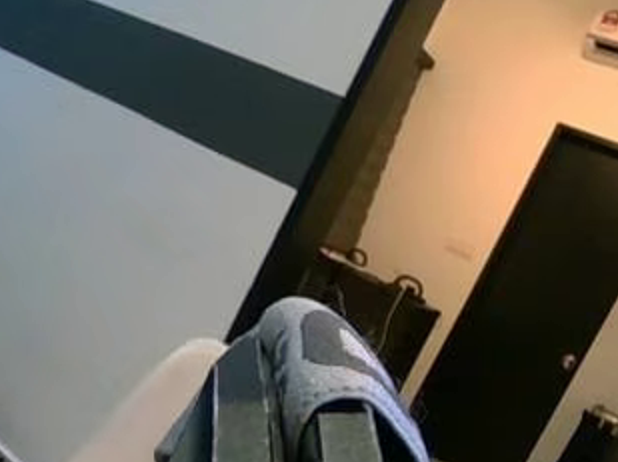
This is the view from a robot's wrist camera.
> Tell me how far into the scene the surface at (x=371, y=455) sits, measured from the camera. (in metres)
0.080 m
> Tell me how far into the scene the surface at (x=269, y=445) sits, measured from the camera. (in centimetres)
8.2 cm
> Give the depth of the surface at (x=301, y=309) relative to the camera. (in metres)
0.110 m
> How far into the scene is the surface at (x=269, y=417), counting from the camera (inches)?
3.4 in
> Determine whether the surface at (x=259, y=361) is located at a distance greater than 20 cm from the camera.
no
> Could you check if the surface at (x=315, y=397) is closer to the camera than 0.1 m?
yes
